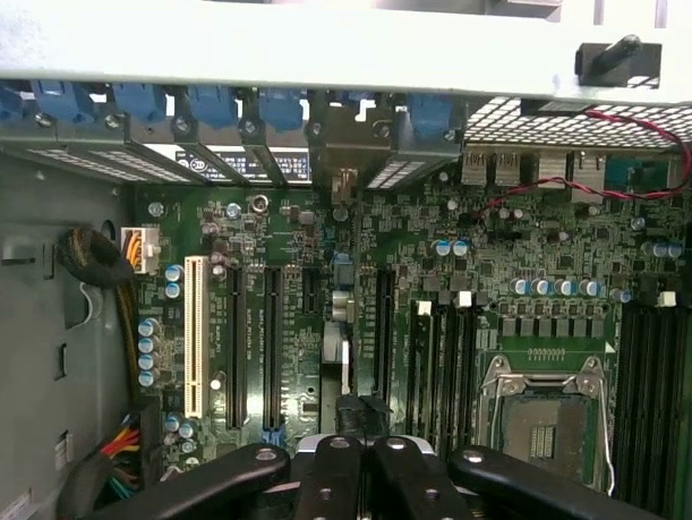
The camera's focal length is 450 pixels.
1. Does point (485, 504) appear closer to the camera than point (70, 365) in this picture?
yes
2. quick q: point (276, 52) under 20 cm from the cam?
yes
3. Any idea how far point (276, 52) is from point (485, 504)?
10.7 cm
4. how far is point (285, 367) from point (639, 369) in real life
20.4 cm
5. How far from point (70, 365) is point (273, 15)?
17.3 cm
6. camera to point (254, 393) distance pls
24.6 cm
